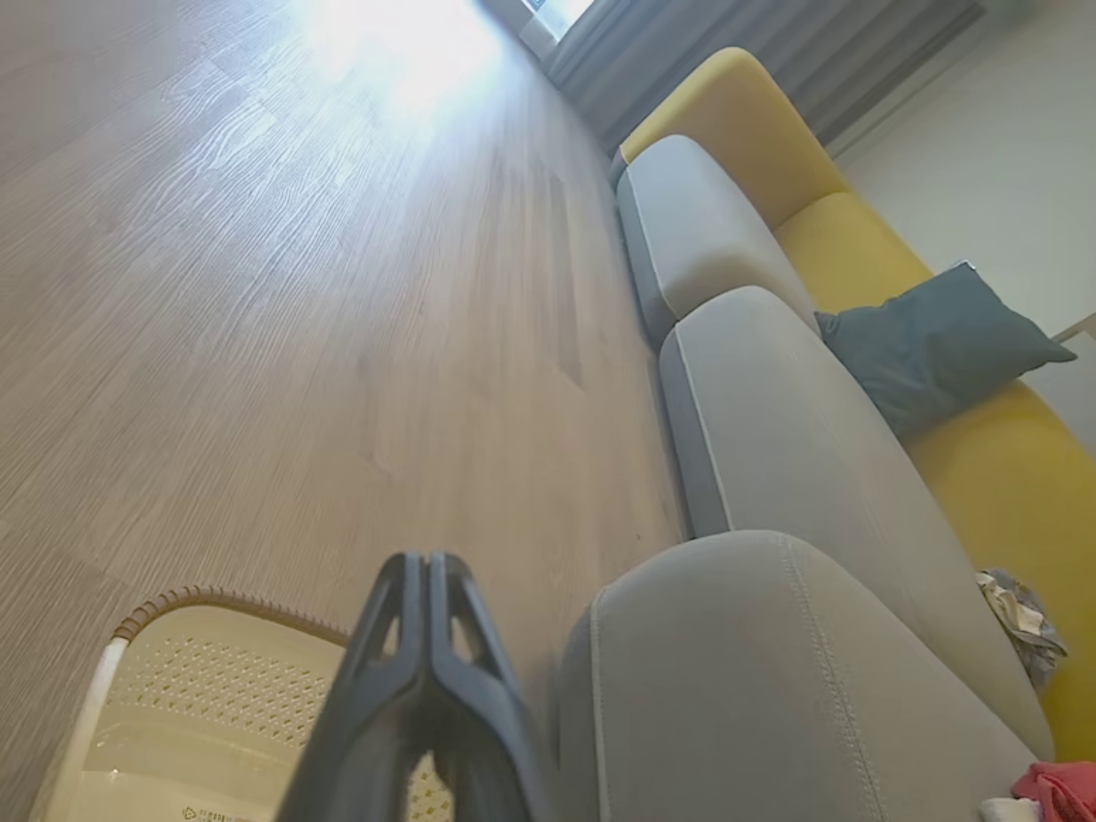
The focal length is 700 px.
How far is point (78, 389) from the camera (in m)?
0.620
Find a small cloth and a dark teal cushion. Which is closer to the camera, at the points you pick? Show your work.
Small cloth: at (1011, 600), depth ≈ 117.2 cm
Dark teal cushion: at (931, 349), depth ≈ 166.2 cm
Comparison: 117.2 < 166.2
Answer: small cloth
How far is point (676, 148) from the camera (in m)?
2.369
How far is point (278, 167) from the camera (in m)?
1.052
